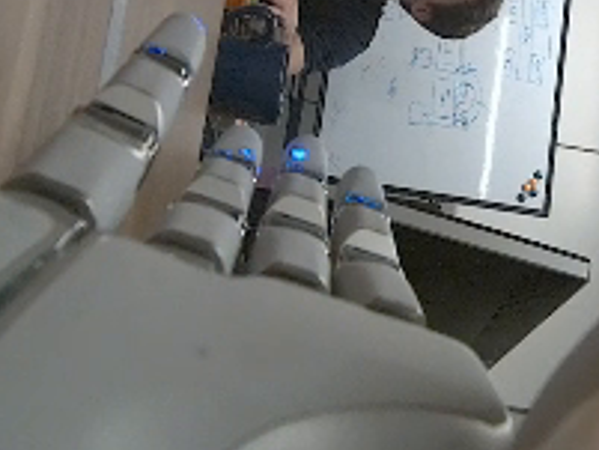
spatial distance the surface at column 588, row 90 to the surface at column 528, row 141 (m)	0.43
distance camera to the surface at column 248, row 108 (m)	0.70
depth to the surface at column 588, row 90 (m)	2.25
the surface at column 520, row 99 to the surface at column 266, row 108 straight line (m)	1.55
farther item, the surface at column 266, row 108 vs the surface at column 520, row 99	surface at column 520, row 99
